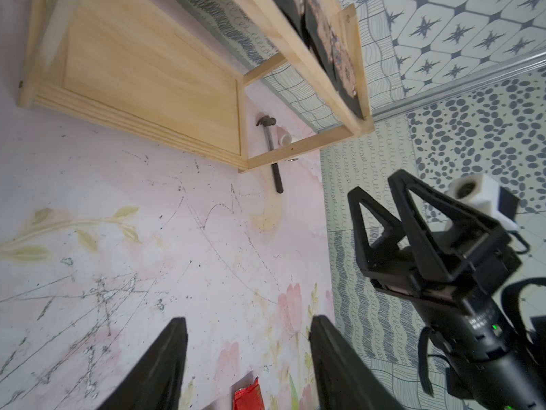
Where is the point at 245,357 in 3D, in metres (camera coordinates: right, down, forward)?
(-0.047, 0.233, 0.377)

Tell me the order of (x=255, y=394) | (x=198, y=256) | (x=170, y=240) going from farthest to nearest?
(x=255, y=394)
(x=198, y=256)
(x=170, y=240)

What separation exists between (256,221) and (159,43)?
309 millimetres

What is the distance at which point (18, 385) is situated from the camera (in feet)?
0.53

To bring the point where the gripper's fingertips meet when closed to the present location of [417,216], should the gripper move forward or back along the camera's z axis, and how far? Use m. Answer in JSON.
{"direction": "forward", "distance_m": 0.094}

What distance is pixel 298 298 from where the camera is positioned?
1.799ft

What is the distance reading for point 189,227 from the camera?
318 mm

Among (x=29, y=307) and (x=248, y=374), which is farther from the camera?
(x=248, y=374)

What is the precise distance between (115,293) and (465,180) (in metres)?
0.38

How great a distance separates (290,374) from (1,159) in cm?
53.8

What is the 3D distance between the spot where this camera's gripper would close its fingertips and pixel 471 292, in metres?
0.17

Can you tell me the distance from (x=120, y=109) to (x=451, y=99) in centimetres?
83.8

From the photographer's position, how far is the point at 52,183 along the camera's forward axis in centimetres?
19.4

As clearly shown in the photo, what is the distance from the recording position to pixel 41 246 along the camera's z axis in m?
0.18

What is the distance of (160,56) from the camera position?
289 mm

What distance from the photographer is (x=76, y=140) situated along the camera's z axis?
21.5 cm

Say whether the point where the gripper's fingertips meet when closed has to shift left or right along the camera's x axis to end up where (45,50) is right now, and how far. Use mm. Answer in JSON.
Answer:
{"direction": "left", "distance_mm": 139}

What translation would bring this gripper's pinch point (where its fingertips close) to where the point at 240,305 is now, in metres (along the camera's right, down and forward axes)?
(-0.046, 0.108, 0.289)

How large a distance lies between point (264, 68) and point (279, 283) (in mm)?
395

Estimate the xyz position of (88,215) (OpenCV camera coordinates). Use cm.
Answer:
(-18.9, 1.0, 21.5)

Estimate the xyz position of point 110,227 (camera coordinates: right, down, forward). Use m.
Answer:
(-0.177, 0.023, 0.232)

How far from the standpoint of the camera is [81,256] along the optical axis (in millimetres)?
207

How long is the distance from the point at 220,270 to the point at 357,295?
55.8 cm

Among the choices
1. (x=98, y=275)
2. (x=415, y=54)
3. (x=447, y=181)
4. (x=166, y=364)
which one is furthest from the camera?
(x=447, y=181)

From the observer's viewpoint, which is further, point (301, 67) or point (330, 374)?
point (301, 67)

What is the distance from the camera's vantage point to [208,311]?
32.7 centimetres

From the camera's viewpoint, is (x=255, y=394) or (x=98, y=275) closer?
(x=98, y=275)
